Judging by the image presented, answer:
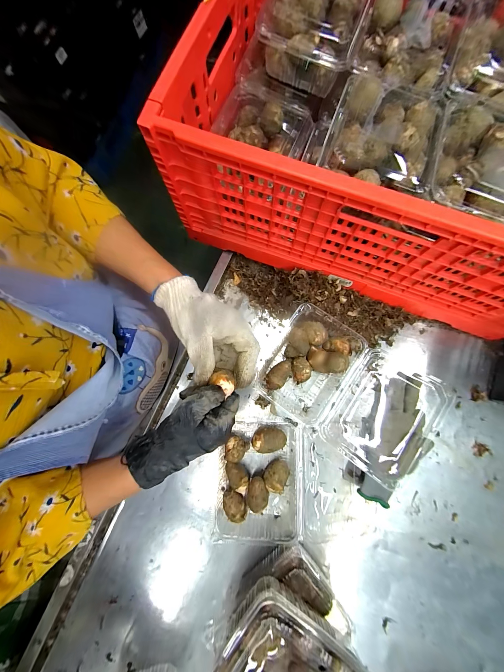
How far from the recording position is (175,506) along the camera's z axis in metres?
0.427

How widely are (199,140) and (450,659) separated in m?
0.792

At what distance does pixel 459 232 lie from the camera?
0.243 m

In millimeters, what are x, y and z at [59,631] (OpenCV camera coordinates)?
(-298, 459, 394)

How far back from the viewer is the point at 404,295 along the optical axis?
41.0 cm

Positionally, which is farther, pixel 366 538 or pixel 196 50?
pixel 366 538

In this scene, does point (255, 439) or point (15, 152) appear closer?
point (15, 152)

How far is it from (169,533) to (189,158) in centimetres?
56.6

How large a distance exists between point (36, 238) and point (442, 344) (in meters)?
0.597

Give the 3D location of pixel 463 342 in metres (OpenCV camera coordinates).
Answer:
(0.393, 0.011, 0.448)

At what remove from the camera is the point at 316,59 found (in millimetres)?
313

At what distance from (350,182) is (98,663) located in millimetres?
750

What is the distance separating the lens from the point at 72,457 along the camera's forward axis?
0.253m

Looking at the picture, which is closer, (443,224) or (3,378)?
(3,378)

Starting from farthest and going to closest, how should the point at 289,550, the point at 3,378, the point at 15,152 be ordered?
the point at 289,550 > the point at 15,152 > the point at 3,378

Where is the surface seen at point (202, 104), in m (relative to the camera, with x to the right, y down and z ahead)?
(-0.069, -0.325, 0.340)

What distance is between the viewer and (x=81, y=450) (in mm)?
265

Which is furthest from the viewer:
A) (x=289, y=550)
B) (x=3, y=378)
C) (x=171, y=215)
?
(x=171, y=215)

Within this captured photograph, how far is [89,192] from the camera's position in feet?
0.939

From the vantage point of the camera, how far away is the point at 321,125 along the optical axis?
0.370 metres

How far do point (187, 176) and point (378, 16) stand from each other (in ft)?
1.063

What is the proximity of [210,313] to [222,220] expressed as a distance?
215 millimetres

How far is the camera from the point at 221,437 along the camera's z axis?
25.7cm
